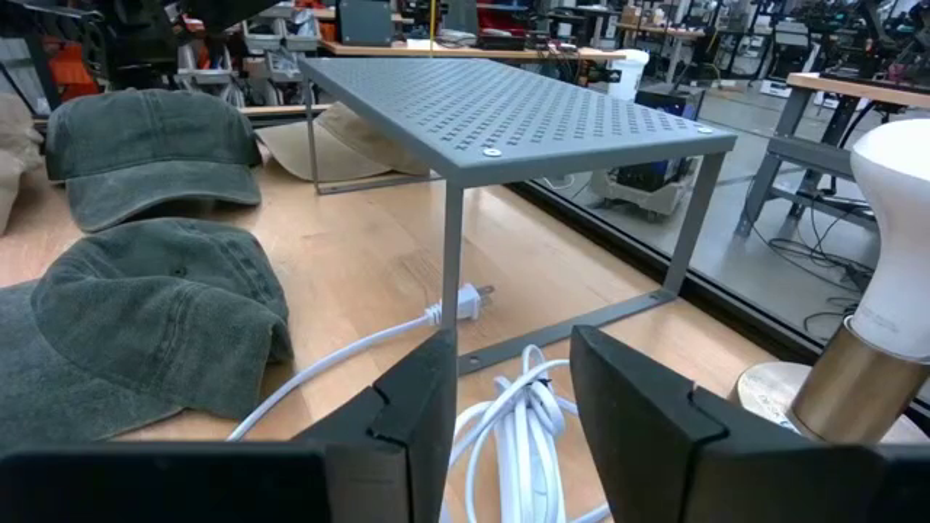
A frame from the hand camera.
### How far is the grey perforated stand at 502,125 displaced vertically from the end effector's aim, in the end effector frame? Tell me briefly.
A correction of 3.4 cm up.

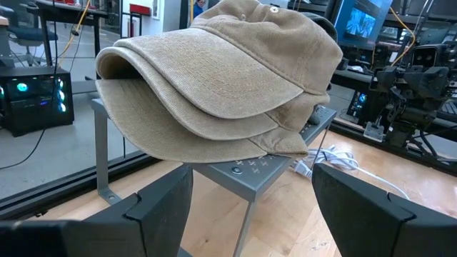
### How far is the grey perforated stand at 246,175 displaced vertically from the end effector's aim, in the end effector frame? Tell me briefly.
A correction of 4.0 cm down.

